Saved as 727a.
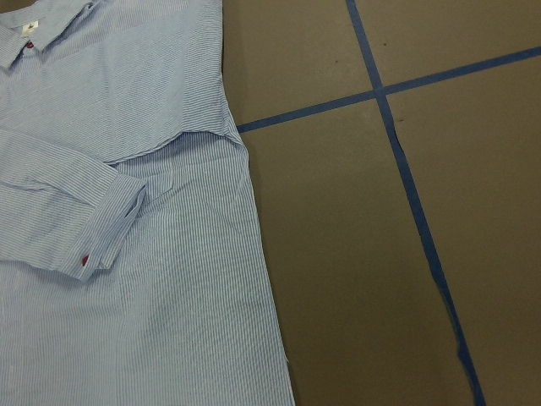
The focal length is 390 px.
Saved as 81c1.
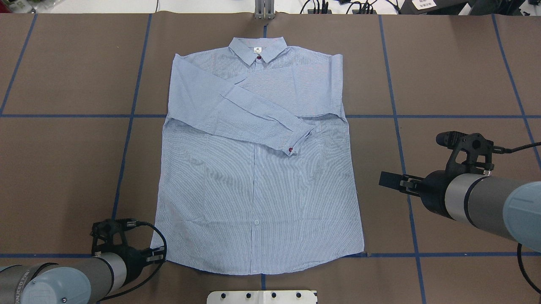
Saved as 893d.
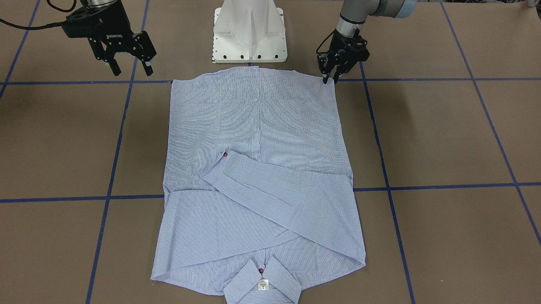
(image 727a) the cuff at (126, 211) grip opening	0.041 m
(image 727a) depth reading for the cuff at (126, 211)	0.397 m
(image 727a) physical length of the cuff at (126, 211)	0.114 m
